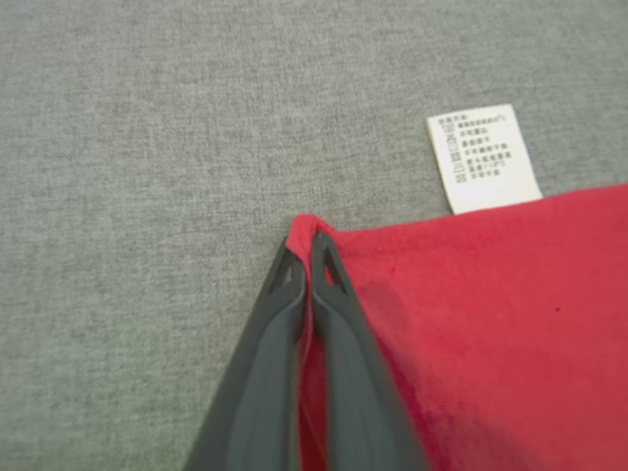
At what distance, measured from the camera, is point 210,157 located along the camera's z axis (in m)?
0.094

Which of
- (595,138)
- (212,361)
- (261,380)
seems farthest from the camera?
(595,138)

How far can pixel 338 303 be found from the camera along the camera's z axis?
7.6 cm

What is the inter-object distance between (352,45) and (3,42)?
0.119 metres

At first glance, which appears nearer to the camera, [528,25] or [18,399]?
[18,399]

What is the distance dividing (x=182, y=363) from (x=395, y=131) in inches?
3.35

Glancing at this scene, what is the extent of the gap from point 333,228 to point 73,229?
0.071 m

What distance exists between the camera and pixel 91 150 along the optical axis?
0.307 ft

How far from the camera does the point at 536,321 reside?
3.49 inches

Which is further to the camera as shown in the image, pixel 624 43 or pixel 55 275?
pixel 624 43

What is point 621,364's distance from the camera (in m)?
0.087

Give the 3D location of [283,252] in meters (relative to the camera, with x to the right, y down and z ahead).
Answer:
(-0.008, 0.004, 0.087)

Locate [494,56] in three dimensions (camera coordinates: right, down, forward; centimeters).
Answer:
(5.9, -5.8, 11.0)

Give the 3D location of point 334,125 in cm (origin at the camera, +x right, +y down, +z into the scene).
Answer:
(0.6, -3.3, 9.9)

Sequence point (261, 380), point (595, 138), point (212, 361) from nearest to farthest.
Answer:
point (261, 380)
point (212, 361)
point (595, 138)

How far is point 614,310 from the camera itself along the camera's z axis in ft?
0.297

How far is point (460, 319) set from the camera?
0.087 m

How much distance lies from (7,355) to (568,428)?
13.9 cm

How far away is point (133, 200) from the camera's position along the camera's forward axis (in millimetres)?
90

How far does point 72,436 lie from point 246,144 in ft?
0.281

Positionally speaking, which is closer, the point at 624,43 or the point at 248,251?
the point at 248,251

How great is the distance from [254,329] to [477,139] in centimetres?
8.2

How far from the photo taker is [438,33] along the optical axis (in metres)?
0.111
